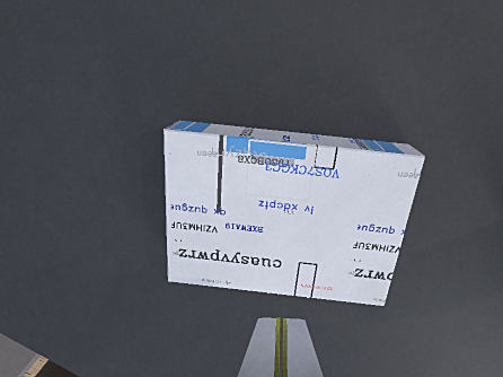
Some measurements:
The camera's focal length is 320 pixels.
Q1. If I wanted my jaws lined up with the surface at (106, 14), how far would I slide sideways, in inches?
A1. Left: 3.6 inches

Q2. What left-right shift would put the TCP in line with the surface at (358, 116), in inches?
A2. Right: 1.6 inches

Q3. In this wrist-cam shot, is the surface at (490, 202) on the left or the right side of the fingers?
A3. Right

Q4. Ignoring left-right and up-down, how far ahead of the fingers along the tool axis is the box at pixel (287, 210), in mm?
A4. 48 millimeters

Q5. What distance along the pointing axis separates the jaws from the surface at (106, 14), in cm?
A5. 7.3 centimeters

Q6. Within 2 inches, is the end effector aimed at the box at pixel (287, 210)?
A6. Yes

